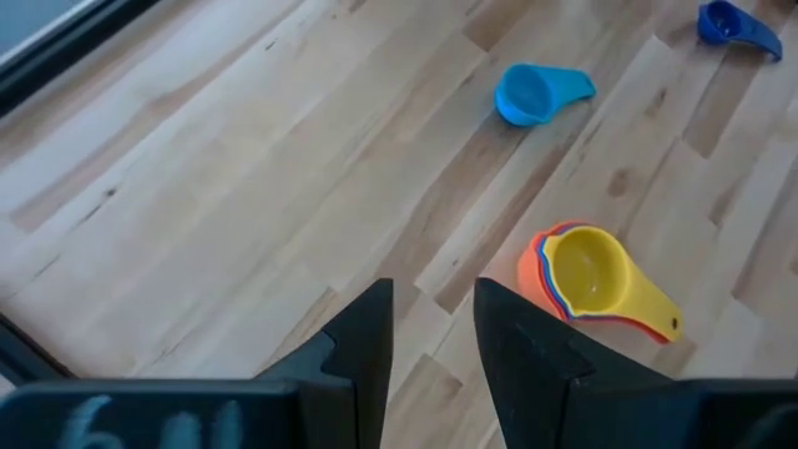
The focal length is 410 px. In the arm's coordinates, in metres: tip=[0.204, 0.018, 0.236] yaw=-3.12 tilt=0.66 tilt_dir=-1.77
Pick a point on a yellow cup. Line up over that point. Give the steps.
Yellow cup: at (597, 277)
Where the gripper would land: (365, 332)
Offset right in the image: about 0.196 m
Offset up in the image: about 0.045 m
Image right, in the arm's axes = (cos(yaw), sin(yaw)) = (cos(-3.12), sin(-3.12)) = (-1.000, -0.022)
Image up, in the arm's axes = (-sin(yaw), cos(yaw)) = (0.022, -1.000)
Move = offset right * image right + offset up * image up = 0.196 * (-1.000, -0.022) + 0.045 * (0.022, -1.000) = (-0.195, -0.049) m
Target = tip + move = (0.204, 0.018) + (-0.195, -0.049) = (0.009, -0.031) m
Distance to move = sqrt((-0.195)^2 + (-0.049)^2) = 0.201 m
Lined up before moving (within 0.02 m)? 0.201 >= 0.02, so no
